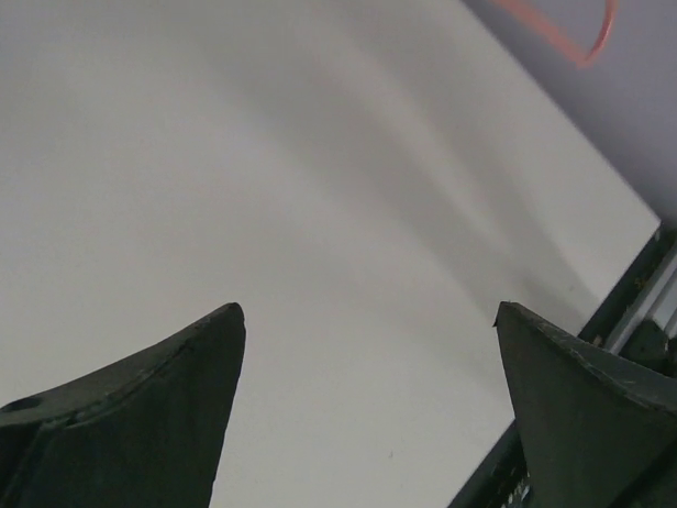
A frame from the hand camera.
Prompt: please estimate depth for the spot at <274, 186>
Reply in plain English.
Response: In this image, the depth of the spot at <274, 186> is roughly 48.9 cm.

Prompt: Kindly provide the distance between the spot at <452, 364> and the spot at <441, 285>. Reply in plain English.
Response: Taking depth into account, the spot at <452, 364> and the spot at <441, 285> are 8.4 cm apart.

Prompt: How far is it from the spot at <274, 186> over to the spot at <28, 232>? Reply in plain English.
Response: From the spot at <274, 186> to the spot at <28, 232> it is 21.4 cm.

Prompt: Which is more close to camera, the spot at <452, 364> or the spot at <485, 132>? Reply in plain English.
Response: Checking the spot at <452, 364> against the spot at <485, 132>, the one with less depth is the spot at <452, 364>.

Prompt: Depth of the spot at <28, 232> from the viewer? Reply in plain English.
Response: The spot at <28, 232> lies at roughly 41.1 cm from the camera.

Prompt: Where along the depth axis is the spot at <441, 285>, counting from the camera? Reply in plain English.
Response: The camera sees the spot at <441, 285> at a depth of 50.1 cm.

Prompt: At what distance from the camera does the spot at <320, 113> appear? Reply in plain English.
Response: Seen from the camera, the spot at <320, 113> lies at a depth of 53.8 cm.

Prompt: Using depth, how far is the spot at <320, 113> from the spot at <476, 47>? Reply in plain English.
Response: Measured point to point, the spot at <320, 113> and the spot at <476, 47> are 28.2 cm apart.

